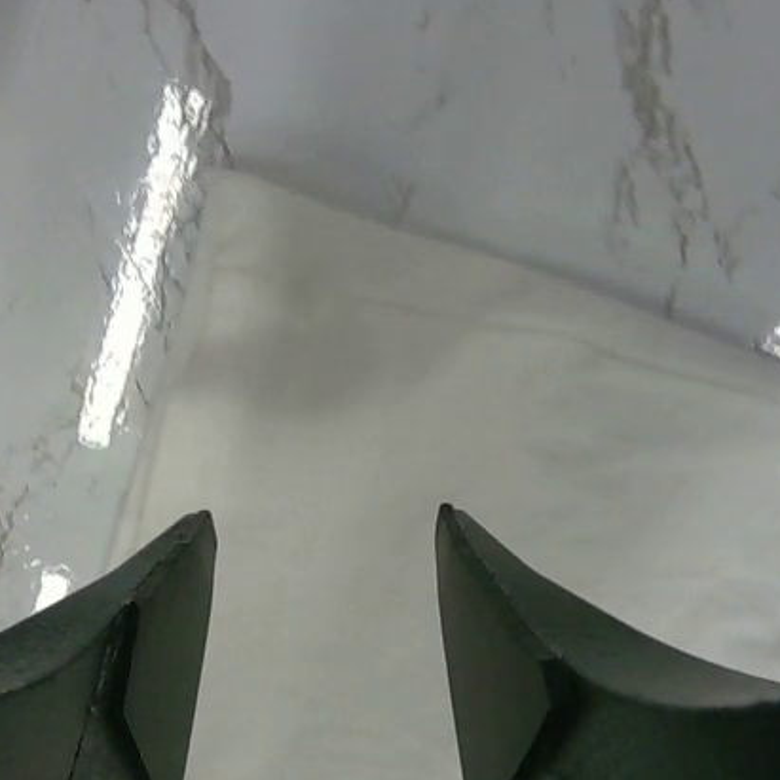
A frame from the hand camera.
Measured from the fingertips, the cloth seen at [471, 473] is 0.067 m away.
